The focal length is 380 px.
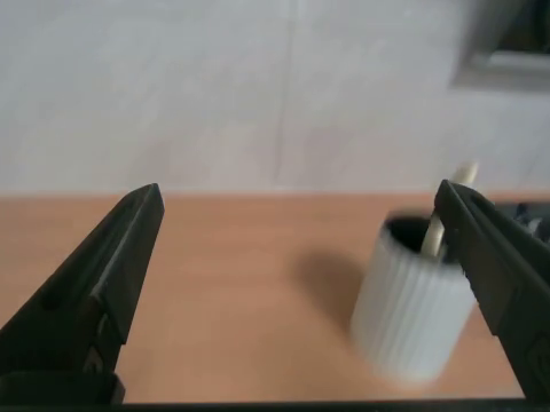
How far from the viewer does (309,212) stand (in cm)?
82.1

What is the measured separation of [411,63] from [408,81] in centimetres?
4.0

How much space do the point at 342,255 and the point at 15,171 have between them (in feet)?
2.263

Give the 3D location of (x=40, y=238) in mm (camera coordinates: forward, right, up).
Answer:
(638, -406, -56)

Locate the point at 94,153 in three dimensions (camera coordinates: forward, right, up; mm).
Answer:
(786, -383, 110)

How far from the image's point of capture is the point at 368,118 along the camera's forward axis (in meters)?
0.873

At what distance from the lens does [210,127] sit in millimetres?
807

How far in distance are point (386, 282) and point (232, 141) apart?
51.0 cm

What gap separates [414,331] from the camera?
1.448ft

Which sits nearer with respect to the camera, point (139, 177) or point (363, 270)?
point (363, 270)

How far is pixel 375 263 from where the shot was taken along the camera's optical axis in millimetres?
460

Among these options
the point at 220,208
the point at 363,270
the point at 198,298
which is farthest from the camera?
the point at 220,208

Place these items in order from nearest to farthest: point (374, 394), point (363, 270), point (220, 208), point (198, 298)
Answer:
point (374, 394) < point (198, 298) < point (363, 270) < point (220, 208)

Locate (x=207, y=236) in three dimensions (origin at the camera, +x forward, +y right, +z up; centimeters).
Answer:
(69.9, -12.7, -5.7)

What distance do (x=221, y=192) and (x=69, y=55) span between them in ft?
1.292

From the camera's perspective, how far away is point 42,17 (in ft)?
2.113

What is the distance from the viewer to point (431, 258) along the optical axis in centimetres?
42.1

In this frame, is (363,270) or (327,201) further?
(327,201)

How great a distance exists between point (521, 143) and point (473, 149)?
150 mm

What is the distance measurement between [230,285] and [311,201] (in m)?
0.341

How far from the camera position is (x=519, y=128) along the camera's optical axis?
38.80 inches

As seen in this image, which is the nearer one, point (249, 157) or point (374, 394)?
point (374, 394)

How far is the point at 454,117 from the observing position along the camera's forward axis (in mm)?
919
